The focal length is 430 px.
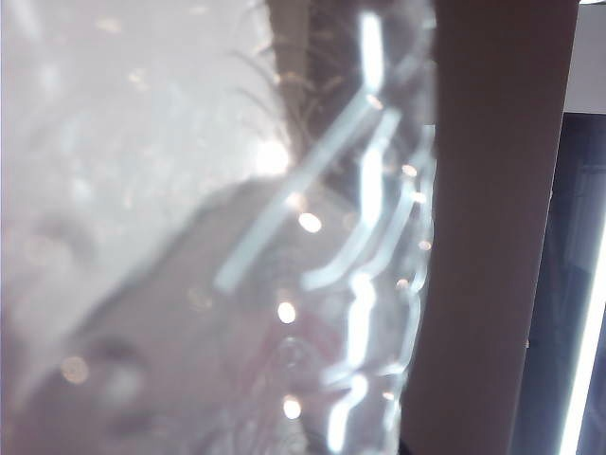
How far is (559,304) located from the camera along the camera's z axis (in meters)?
2.817

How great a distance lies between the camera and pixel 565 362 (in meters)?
2.731

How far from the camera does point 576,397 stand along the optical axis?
2.640m

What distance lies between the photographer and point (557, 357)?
9.058 feet
